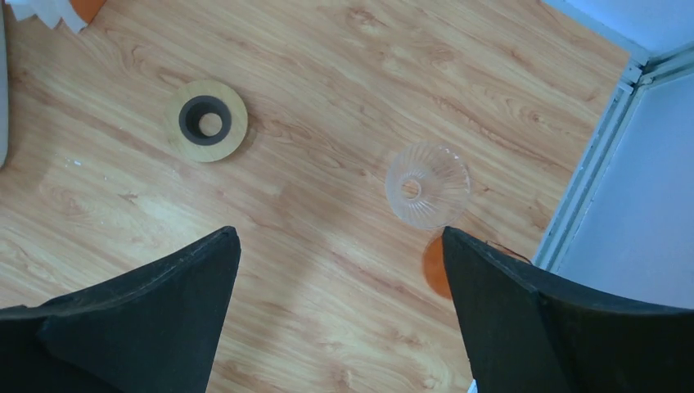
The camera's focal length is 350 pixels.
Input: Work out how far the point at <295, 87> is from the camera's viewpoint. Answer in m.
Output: The camera is 0.456 m from the point at <295, 87>.
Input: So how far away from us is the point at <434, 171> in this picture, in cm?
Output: Estimated at 47.0 cm.
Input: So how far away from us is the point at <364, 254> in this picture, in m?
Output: About 0.459 m from the camera.
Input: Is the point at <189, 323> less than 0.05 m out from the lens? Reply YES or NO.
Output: NO.
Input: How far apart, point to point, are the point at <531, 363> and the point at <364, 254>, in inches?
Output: It comes to 15.0 in.
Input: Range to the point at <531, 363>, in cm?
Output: 8.0 cm, roughly.
